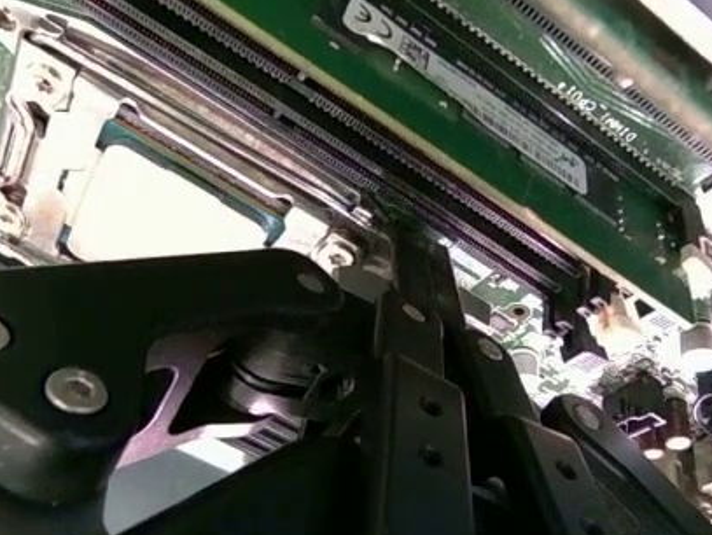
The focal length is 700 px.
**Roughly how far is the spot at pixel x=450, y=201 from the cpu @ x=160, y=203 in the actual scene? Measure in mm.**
63

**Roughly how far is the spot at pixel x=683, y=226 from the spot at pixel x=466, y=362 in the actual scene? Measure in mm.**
48

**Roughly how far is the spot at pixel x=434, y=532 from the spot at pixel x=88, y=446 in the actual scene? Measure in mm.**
36

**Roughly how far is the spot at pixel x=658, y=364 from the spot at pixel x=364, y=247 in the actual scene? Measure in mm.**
80

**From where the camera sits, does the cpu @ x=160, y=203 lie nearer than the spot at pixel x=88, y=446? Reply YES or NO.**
NO.

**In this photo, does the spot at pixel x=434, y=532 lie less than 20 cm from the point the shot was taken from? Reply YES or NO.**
YES.

